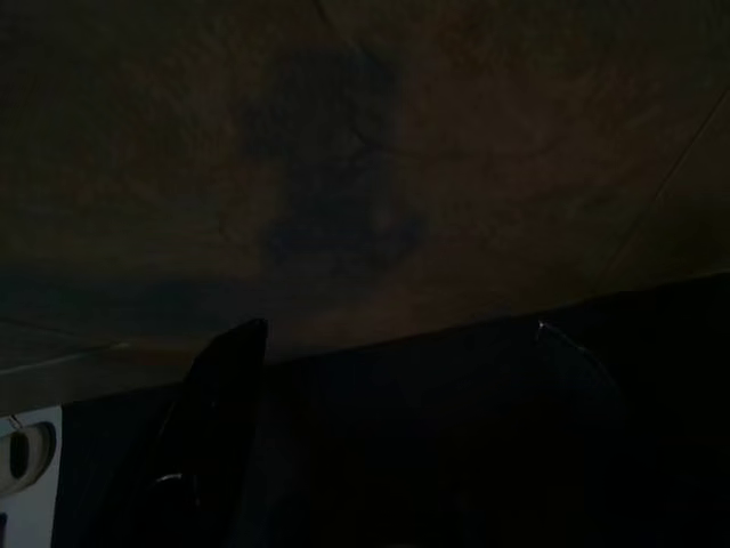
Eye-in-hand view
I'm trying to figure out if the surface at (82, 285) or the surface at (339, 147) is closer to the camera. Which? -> the surface at (339, 147)
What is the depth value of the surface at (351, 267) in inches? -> ~14.7 in
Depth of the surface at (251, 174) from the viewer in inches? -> ~8.9 in
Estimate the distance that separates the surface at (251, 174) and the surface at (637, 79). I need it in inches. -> ~7.3 in
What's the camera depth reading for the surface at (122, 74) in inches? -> ~6.5 in
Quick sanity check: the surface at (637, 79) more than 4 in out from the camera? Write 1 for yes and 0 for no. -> 1
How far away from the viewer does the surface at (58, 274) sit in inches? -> ~12.2 in
